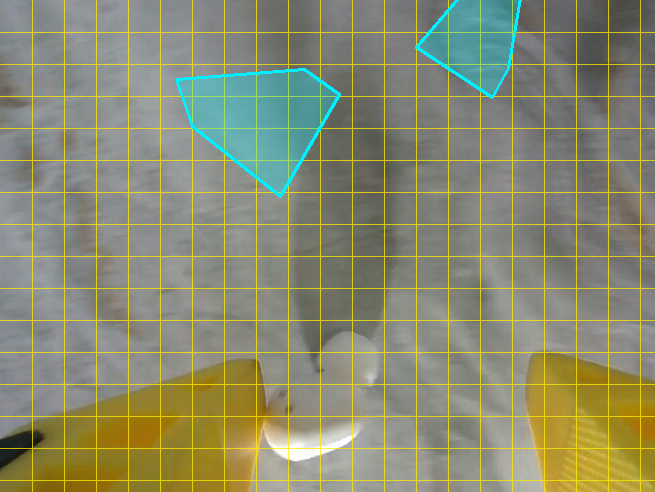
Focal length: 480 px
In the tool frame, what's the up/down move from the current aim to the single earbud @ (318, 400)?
0.6 centimeters down
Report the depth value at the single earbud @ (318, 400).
9.7 centimeters
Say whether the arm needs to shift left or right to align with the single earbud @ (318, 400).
left
